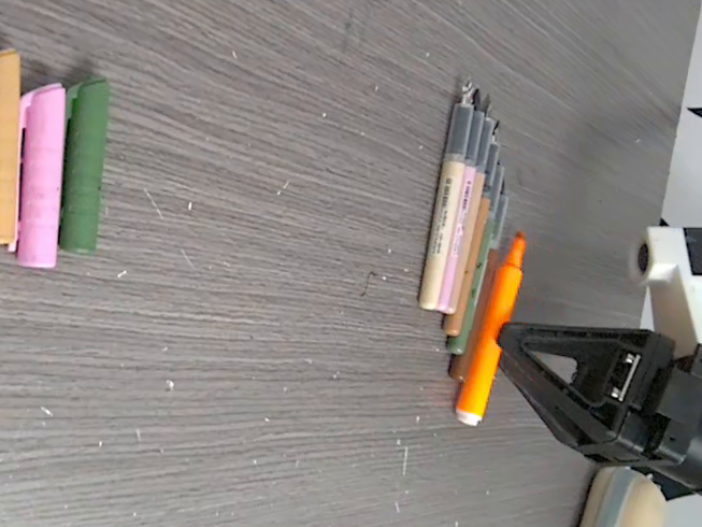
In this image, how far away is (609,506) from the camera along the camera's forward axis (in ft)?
2.334

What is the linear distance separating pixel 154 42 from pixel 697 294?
377 millimetres

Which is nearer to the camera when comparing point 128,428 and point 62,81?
point 62,81

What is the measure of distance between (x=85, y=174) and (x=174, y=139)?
0.183 feet

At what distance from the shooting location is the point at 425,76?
0.434 meters

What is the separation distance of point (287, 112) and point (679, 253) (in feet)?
0.958

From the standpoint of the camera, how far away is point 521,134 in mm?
538

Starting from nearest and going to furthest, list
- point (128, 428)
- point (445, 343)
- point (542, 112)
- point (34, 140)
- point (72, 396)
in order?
point (34, 140) < point (72, 396) < point (128, 428) < point (445, 343) < point (542, 112)

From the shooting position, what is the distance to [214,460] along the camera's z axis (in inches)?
12.88

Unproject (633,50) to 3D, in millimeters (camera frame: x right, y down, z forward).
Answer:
(210, -159, 685)

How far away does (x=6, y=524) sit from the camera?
0.778 ft

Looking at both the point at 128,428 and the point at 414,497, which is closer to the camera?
the point at 128,428

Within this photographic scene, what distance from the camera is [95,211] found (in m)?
0.243

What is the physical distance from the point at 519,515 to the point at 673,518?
26.5 centimetres

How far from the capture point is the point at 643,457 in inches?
18.74

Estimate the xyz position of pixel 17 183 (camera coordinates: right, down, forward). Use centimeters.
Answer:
(-11.0, -2.6, 22.1)

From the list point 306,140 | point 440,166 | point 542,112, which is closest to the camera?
point 306,140

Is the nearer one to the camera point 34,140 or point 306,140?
point 34,140

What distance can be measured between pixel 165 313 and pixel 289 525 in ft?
0.477

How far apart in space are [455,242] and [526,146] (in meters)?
0.119

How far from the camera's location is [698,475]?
494 mm

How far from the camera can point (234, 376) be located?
1.087 ft

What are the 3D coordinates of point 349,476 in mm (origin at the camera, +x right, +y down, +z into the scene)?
(-5, 112, 420)
